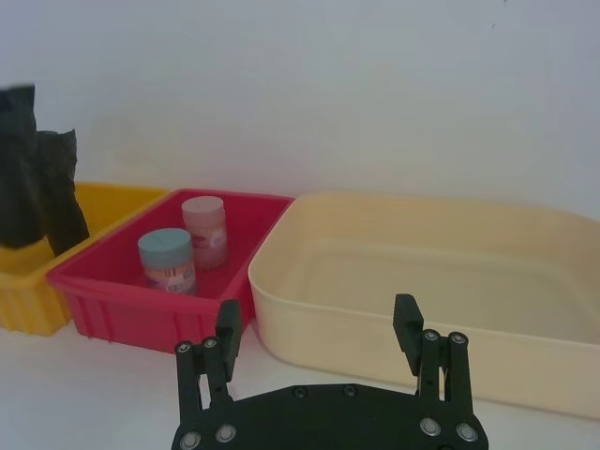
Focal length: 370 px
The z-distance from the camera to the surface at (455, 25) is 40.2 cm.
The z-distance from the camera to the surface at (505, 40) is 39.5 cm.
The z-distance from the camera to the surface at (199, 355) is 14.2 cm.
